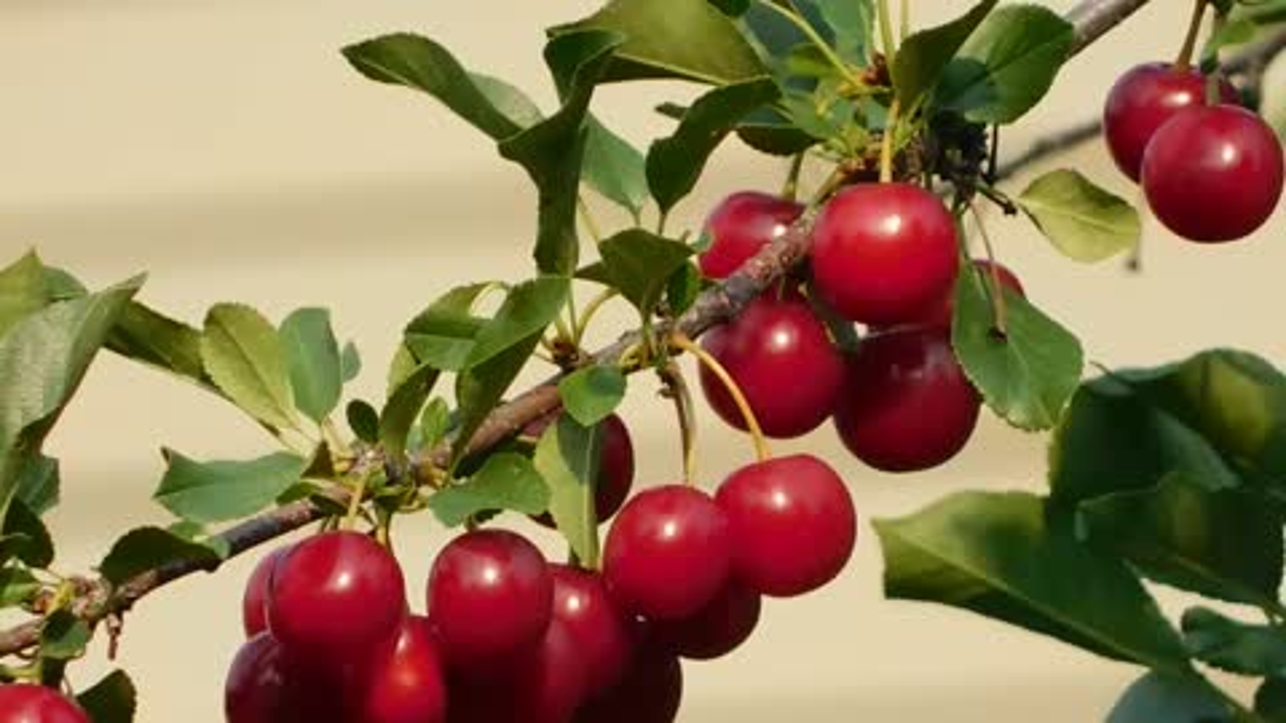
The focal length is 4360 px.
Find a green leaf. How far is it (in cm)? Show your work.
Position in the image: (1024, 577)
Edges: (877, 520), (1185, 652)
Size in the image = sqrt((1185 - 877)^2 + (652 - 520)^2) = 335 px
Real size: about 3.9 cm
Distance from the camera = focal length * real size / size in the image = 4360 * 3.9 / 335 = 50.8 cm
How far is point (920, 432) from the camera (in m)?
0.60
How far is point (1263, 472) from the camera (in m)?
0.55
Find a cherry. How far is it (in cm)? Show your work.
Position in the image: (906, 403)
Edges: (890, 469), (922, 330)
Size in the image = sqrt((922 - 890)^2 + (469 - 330)^2) = 143 px
Real size: about 2.0 cm
Distance from the camera = focal length * real size / size in the image = 4360 * 2.0 / 143 = 61.0 cm
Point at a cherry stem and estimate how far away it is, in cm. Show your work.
Position in the image: (732, 392)
Edges: (684, 336), (770, 456)
Size in the image = sqrt((770 - 684)^2 + (456 - 336)^2) = 148 px
Real size: about 2.0 cm
Distance from the camera = focal length * real size / size in the image = 4360 * 2.0 / 148 = 58.9 cm
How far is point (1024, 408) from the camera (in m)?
0.57
